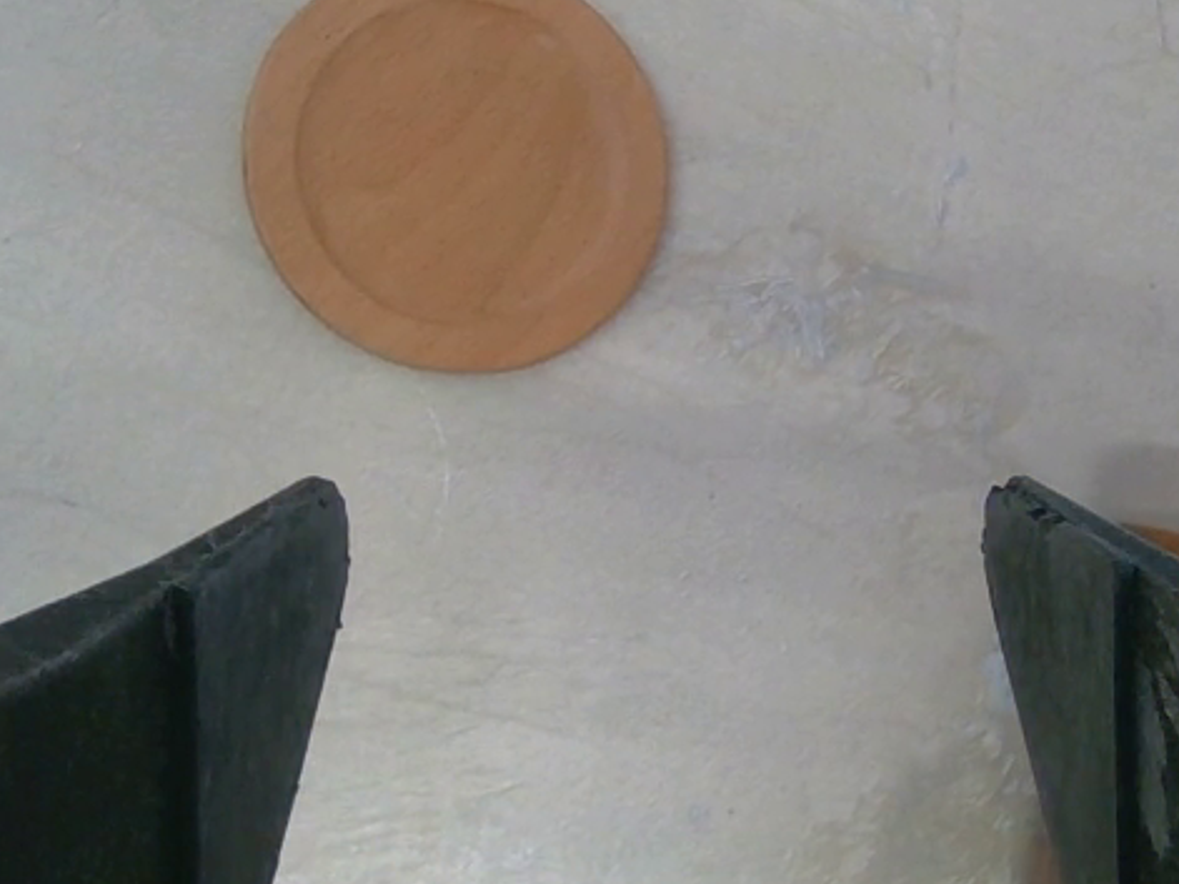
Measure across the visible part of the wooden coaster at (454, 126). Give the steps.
Physical size ≈ 8.9 cm
Edges: (246, 161), (667, 161)
Size in the image = 667 − 246 = 421 px
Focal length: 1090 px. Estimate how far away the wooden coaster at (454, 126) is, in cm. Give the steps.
Distance = focal length × physical size ÷ size in the image = 1090 × 8.9 ÷ 421 = 23.0 cm
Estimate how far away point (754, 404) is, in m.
0.263
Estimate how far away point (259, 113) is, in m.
0.219
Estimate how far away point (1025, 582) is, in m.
0.133
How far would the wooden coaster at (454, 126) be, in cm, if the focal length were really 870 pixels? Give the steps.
Distance = focal length × physical size ÷ size in the image = 870 × 8.9 ÷ 421 = 18.4 cm
